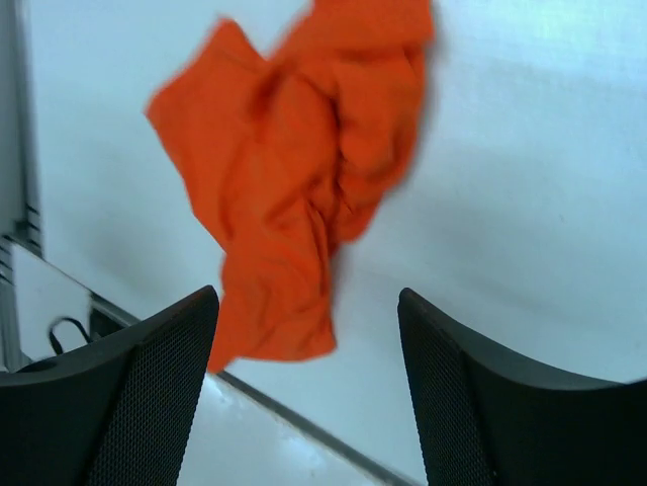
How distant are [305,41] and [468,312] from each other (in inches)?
9.80

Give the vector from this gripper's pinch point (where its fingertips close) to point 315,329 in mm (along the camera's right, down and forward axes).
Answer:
(-1, 62, 239)

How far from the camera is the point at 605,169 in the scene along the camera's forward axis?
25.7 cm

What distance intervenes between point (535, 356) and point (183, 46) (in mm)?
420

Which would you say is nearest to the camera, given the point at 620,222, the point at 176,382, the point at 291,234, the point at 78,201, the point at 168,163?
the point at 176,382

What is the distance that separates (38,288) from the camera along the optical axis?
633 millimetres

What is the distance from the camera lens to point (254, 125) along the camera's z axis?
34.3cm

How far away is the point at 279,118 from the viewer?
313 millimetres

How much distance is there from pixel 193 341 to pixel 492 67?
0.26 m

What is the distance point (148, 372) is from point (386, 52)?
26.1 cm

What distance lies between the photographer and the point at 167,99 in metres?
0.40

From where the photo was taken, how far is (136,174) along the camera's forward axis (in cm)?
46.1

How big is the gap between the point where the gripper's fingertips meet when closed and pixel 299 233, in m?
0.19

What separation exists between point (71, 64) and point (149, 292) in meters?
0.29

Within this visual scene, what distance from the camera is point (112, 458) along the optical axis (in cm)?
7.5

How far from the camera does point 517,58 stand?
261 mm

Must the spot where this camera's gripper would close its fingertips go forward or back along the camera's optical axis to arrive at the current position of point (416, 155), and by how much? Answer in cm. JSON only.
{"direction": "forward", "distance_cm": 16.0}

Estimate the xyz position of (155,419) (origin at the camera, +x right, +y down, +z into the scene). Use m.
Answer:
(-0.040, 0.041, 0.094)

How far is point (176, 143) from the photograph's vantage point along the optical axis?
39.8cm

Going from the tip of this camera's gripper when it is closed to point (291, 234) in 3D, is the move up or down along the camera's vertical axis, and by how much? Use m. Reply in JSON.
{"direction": "up", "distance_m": 0.029}

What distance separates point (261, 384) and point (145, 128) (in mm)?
319

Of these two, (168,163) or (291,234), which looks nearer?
(291,234)

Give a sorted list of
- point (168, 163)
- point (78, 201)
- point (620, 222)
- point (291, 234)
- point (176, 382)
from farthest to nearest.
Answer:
point (78, 201), point (168, 163), point (291, 234), point (620, 222), point (176, 382)

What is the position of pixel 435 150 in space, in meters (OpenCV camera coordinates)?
(0.085, -0.075, 0.302)

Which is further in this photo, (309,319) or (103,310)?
(103,310)

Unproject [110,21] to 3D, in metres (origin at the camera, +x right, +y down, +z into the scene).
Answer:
(-0.226, -0.241, 0.415)

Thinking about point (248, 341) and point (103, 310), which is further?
point (103, 310)
